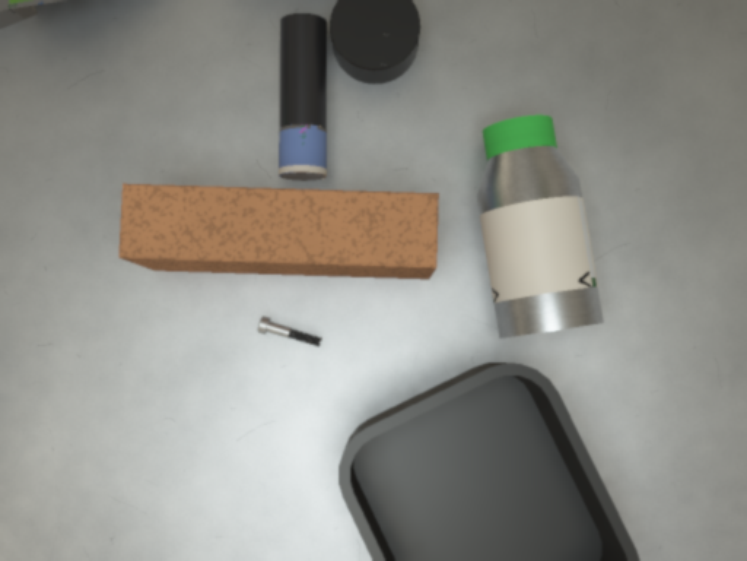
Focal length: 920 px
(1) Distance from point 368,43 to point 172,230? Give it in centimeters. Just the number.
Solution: 12
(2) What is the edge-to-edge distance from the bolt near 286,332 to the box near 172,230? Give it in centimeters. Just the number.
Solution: 2
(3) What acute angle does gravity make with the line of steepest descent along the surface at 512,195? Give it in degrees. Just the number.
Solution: 63
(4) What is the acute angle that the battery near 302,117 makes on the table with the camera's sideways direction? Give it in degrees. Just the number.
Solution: 90
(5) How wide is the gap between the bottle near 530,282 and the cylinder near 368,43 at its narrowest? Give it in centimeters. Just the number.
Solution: 5
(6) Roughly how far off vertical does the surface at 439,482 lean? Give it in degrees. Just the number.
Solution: 90
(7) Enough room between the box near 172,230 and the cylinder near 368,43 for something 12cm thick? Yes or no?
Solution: No.
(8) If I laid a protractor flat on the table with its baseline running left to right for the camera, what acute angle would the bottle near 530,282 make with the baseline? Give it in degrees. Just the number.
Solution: 81
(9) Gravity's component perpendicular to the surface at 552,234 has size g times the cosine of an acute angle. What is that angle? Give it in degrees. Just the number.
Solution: 7
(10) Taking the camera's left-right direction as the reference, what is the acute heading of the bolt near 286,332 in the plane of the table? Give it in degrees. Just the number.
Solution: 17
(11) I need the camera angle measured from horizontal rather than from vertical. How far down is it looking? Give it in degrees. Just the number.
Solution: 85
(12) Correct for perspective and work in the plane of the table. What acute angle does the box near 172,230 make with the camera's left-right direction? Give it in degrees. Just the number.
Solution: 2
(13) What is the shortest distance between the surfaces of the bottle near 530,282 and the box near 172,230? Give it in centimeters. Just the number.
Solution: 2
